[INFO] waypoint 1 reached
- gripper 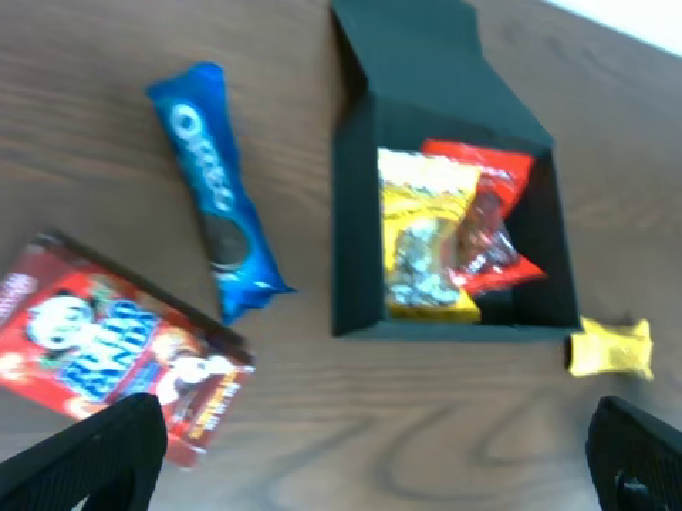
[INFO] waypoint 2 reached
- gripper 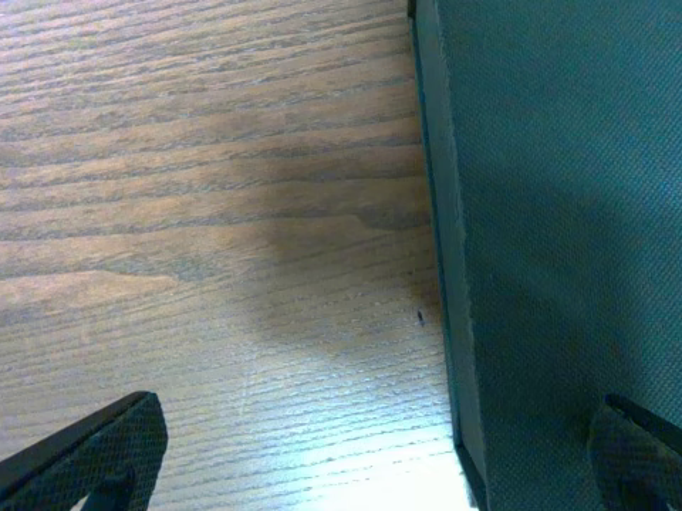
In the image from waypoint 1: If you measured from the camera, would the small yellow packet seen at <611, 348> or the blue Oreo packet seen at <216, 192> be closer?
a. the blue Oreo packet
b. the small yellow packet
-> a
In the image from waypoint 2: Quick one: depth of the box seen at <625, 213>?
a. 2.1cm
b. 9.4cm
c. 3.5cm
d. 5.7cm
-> b
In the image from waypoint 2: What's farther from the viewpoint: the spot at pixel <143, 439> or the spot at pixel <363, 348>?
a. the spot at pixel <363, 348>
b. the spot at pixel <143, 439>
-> a
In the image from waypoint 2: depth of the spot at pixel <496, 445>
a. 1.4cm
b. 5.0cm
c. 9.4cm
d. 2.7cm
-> c
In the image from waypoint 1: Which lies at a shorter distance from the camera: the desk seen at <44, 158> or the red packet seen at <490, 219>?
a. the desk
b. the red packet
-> a
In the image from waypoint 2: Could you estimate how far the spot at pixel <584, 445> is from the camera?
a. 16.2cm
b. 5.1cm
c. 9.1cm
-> c
